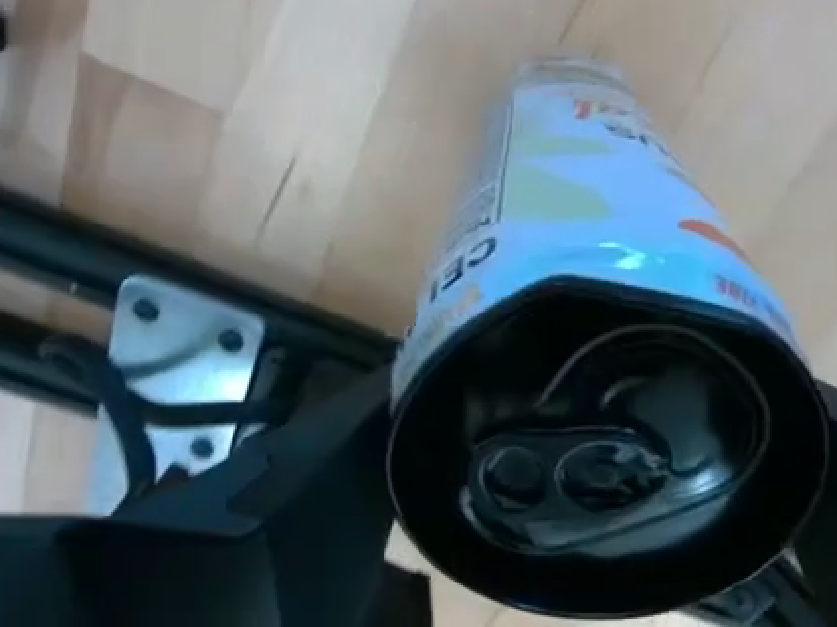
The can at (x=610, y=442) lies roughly 2.9 centimetres from the fingertips.
